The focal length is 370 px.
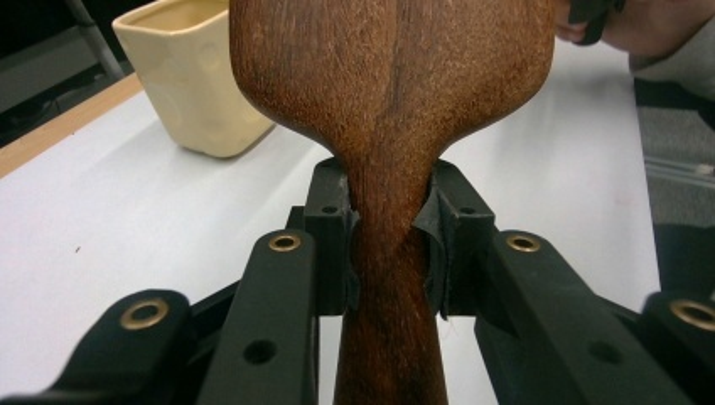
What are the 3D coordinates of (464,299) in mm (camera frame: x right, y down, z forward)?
(24, 22, 84)

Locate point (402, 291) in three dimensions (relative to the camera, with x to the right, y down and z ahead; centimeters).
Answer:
(1.1, 2.1, 8.8)

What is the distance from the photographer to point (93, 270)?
0.24 meters

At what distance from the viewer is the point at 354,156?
96 millimetres

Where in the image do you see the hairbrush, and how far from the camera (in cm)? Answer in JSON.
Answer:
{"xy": [392, 93], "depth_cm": 9.4}

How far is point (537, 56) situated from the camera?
0.09 metres

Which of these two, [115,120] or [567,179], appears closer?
[567,179]

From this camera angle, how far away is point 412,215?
0.09 m

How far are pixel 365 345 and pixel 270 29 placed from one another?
0.08 metres

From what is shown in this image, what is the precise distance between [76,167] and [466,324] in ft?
1.16

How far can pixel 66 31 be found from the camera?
1357 millimetres

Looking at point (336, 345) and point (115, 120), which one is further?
point (115, 120)

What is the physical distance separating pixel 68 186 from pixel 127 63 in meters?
1.53

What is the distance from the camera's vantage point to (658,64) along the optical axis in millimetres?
319

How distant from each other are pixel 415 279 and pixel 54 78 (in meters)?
1.81

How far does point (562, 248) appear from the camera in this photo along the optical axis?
22.8 cm

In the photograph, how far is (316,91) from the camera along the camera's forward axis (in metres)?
0.10

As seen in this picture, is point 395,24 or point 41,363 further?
point 41,363
